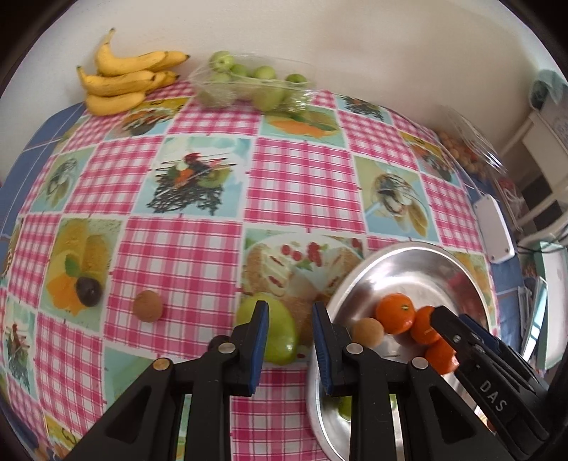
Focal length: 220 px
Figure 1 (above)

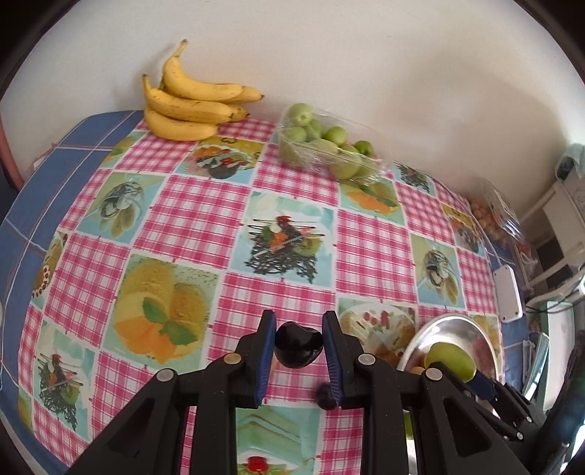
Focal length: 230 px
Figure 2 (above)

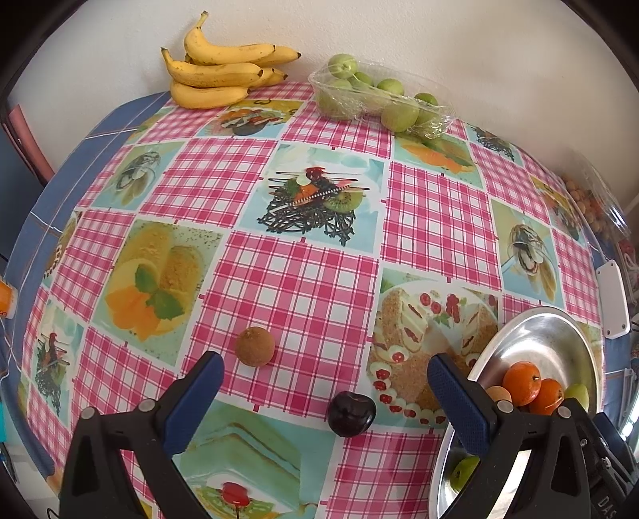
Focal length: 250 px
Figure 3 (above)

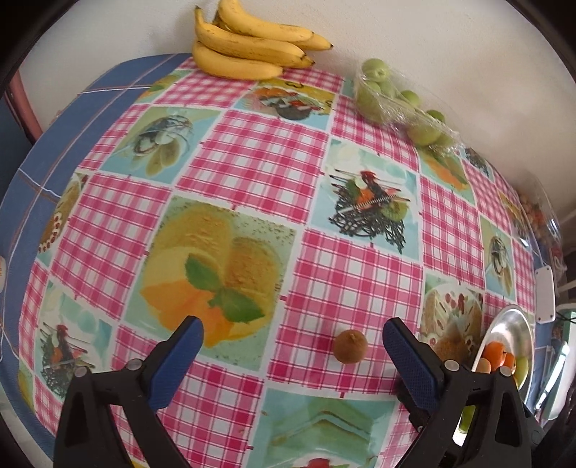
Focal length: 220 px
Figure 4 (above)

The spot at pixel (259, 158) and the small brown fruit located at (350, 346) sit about 181 mm from each other.
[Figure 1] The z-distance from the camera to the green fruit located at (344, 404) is 126 mm.
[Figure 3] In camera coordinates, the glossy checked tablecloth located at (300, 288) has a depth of 176 mm.
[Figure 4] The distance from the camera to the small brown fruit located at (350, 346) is 137 mm.
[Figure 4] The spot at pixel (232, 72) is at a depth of 231 mm.
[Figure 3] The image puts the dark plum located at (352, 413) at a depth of 125 mm.
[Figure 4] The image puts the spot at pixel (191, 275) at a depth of 154 mm.
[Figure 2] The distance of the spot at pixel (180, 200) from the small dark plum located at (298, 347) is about 245 mm.
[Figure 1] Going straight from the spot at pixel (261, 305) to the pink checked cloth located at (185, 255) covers 103 mm.
